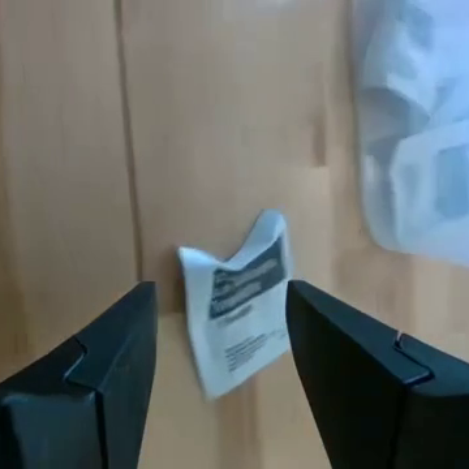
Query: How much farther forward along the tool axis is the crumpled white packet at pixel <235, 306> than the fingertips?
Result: 1.2 in
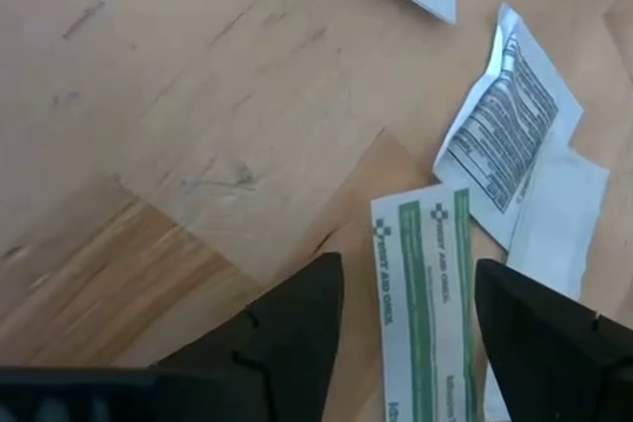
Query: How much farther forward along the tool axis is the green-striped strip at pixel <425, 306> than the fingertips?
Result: 0.4 in
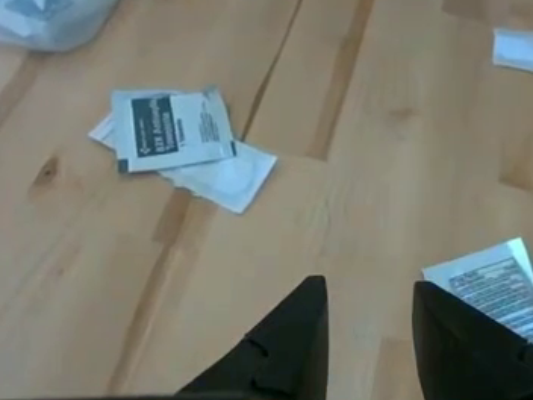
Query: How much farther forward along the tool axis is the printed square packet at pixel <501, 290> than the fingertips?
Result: 3.9 in
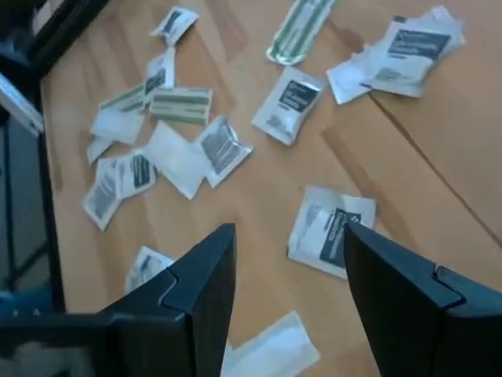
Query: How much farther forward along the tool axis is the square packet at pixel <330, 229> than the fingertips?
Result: 4.5 in
